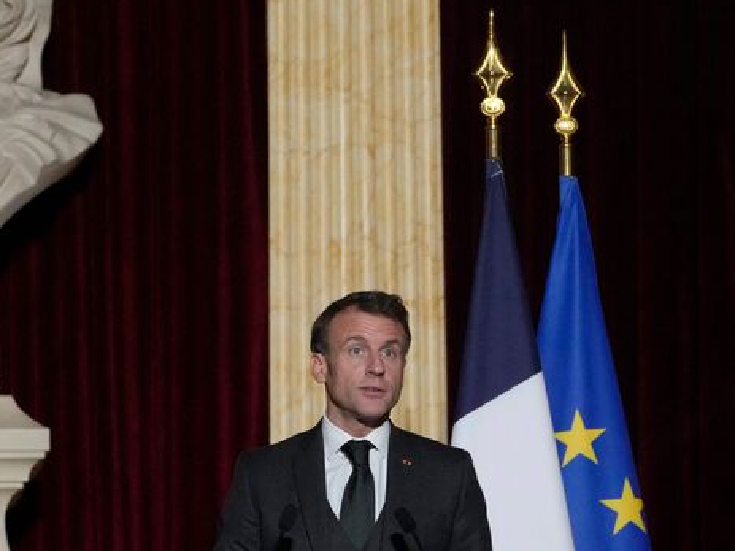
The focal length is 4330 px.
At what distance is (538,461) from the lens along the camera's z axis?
10.9m

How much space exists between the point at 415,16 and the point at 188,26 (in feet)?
2.21

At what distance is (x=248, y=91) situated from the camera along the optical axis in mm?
12807

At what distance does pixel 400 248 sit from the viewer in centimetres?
1267

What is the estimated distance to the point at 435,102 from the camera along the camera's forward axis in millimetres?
12803

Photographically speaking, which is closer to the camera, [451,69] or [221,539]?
[221,539]

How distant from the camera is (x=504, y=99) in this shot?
13.0 meters

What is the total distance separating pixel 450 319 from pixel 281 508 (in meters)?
5.08

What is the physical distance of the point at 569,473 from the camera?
11303 millimetres

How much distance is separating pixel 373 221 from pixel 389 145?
23 cm

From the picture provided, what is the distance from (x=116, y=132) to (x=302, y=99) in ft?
1.82

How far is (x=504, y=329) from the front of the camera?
11.2 m

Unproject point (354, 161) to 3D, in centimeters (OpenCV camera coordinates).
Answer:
(-4, -33, 1269)

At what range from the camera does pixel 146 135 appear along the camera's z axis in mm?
12747

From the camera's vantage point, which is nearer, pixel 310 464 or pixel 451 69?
pixel 310 464

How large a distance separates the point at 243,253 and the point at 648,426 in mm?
1313

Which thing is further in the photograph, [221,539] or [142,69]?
[142,69]

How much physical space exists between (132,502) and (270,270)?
2.58 feet

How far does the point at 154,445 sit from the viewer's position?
1256cm

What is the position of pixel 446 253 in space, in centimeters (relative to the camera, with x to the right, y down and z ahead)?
(24, -7, 1295)

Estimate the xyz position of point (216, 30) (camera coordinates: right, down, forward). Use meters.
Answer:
(-0.45, -0.73, 12.85)
